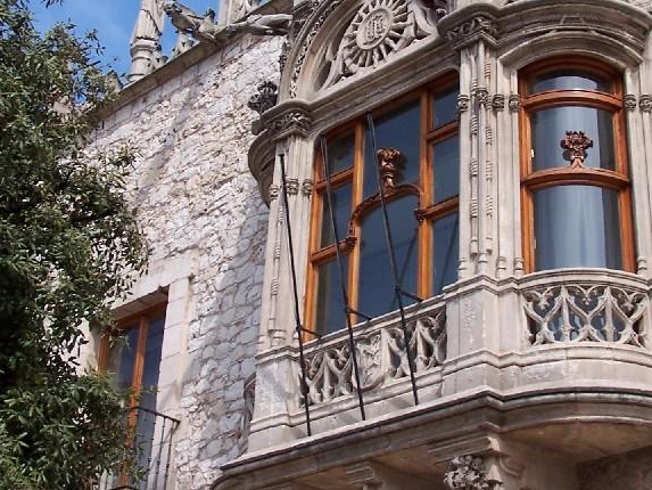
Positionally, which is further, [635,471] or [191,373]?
[191,373]

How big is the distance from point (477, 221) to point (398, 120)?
1.88 metres

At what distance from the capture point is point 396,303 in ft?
30.8

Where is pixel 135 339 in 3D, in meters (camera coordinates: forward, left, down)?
(14.14, 2.19, 1.08)

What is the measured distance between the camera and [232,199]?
44.7ft

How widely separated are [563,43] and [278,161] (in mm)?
2912

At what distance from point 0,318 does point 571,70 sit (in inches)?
187

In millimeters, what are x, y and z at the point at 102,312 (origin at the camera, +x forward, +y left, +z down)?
(9370, 1706, 516)

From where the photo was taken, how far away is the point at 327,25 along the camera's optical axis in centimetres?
1126

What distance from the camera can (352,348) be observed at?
29.7 ft

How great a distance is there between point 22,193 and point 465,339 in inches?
136

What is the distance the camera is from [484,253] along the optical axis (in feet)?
28.4

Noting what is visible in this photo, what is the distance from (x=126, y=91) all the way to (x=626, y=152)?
8.74 metres

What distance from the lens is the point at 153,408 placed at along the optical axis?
12.9 meters

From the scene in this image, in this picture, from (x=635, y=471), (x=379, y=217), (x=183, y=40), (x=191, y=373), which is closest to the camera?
(x=635, y=471)

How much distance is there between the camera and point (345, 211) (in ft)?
34.3

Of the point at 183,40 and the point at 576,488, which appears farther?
the point at 183,40

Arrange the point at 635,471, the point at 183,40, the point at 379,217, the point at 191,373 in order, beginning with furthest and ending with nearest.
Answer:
the point at 183,40 → the point at 191,373 → the point at 379,217 → the point at 635,471

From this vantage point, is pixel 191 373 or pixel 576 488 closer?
pixel 576 488

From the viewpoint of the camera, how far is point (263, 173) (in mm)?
11800

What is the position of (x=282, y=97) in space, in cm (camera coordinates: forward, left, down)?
(1130, 40, -138)

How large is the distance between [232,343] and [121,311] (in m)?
2.18

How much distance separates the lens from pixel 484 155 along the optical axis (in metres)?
9.11
